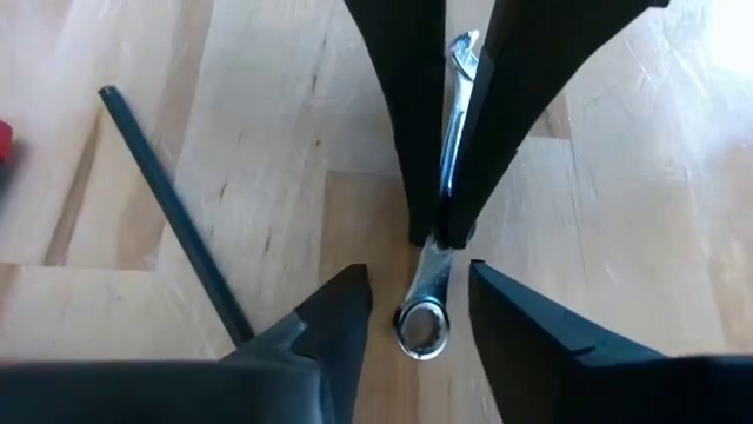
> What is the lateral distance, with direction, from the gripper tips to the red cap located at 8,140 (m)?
left by 0.105 m
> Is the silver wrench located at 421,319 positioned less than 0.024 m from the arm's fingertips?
yes
